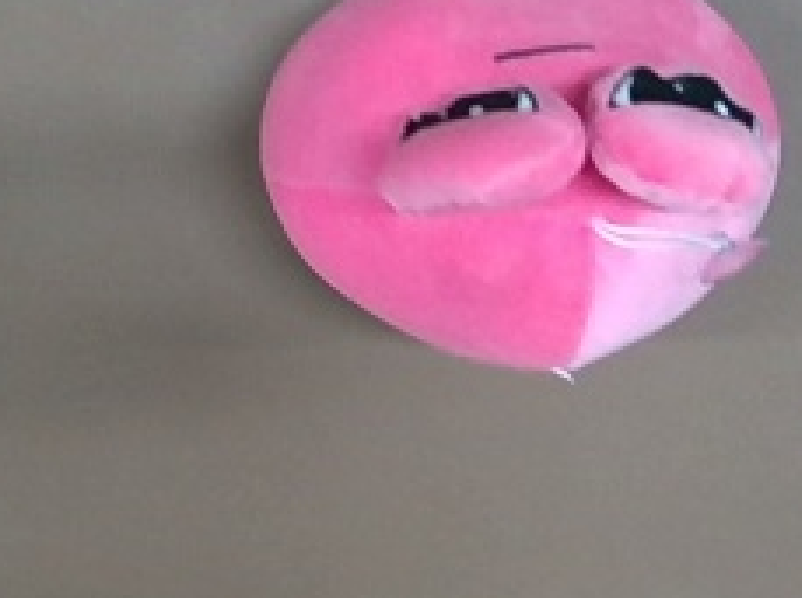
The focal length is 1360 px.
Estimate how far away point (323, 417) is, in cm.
59.6
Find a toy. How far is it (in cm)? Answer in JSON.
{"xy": [520, 148], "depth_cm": 38.9}
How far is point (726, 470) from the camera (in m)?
0.59
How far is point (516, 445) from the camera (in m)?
0.59
